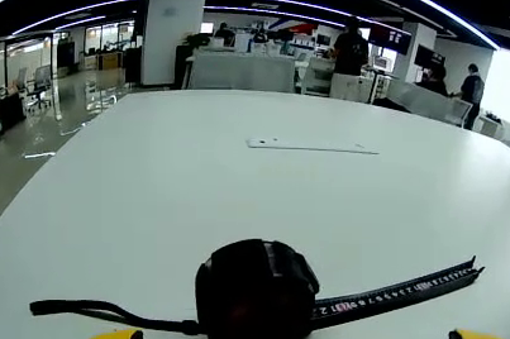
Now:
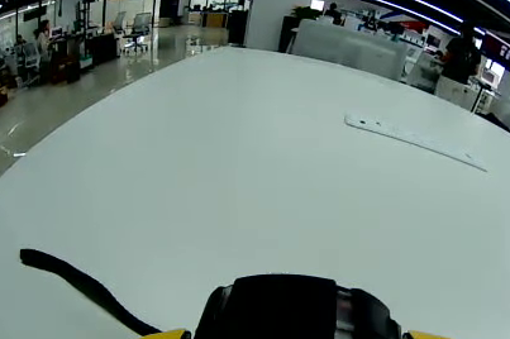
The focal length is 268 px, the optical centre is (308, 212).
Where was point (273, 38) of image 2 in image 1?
[169, 70]
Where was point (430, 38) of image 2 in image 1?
[320, 38]
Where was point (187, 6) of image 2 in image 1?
[83, 51]
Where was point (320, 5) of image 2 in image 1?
[210, 27]
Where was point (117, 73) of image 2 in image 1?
[25, 136]
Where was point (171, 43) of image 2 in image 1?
[71, 94]
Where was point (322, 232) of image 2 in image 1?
[251, 232]
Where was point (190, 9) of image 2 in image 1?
[85, 54]
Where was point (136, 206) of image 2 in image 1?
[111, 249]
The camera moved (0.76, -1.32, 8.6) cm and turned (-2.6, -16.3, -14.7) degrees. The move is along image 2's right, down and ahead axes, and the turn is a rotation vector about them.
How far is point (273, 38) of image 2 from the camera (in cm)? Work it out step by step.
Same point in image 1: (169, 70)
Lens distortion: too large to triangulate
Depth ~ 422.0 cm
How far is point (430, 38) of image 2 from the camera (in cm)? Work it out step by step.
Same point in image 1: (320, 38)
Lens distortion: too large to triangulate
Depth ~ 474.4 cm
